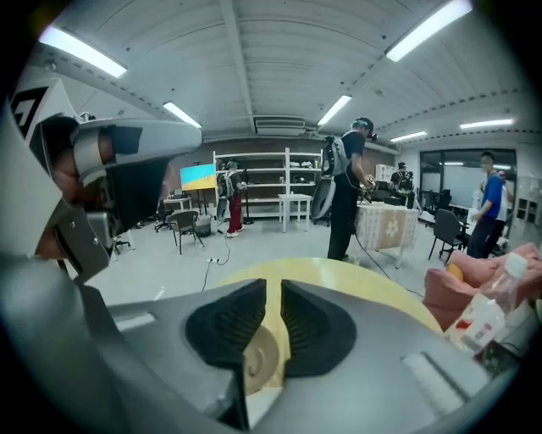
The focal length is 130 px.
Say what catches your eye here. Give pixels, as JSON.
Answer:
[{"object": "pale dish", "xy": [259, 359]}]

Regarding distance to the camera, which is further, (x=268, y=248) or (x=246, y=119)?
(x=246, y=119)

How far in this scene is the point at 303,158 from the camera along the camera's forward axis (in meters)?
3.805

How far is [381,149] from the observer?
389.1 cm

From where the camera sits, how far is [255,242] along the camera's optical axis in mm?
2574

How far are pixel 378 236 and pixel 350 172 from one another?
0.756 m

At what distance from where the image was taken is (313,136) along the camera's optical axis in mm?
3872

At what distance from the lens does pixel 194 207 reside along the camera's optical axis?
4.434 metres

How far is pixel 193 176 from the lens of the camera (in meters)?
3.948

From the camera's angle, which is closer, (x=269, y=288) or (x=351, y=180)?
(x=269, y=288)

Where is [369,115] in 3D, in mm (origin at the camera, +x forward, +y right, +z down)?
(2415, 2728, -2848)

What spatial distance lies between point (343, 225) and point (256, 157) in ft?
11.122

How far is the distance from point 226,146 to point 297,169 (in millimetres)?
2642

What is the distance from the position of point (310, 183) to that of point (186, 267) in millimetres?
3775

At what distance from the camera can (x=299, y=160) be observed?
3.867 meters

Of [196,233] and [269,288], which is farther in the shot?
[196,233]

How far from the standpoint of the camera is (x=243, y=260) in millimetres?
1930

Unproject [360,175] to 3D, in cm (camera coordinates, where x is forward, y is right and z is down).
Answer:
(105.6, 87.0, -42.9)
